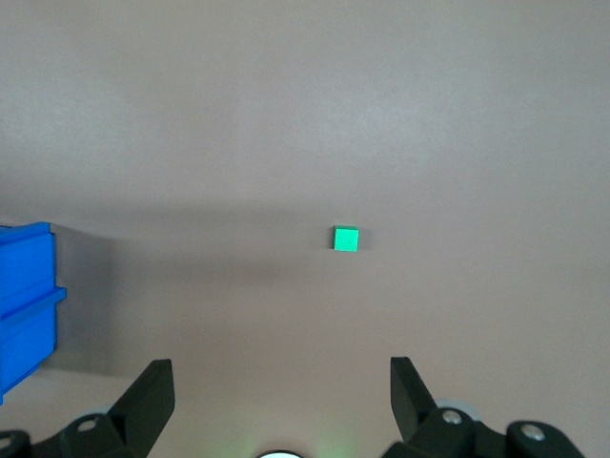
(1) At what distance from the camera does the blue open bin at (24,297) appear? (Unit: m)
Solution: 0.575
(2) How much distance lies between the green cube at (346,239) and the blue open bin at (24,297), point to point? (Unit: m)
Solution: 0.516
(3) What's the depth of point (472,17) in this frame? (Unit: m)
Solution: 0.546
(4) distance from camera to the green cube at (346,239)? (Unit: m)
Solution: 0.589
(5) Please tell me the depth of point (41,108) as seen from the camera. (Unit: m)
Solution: 0.593
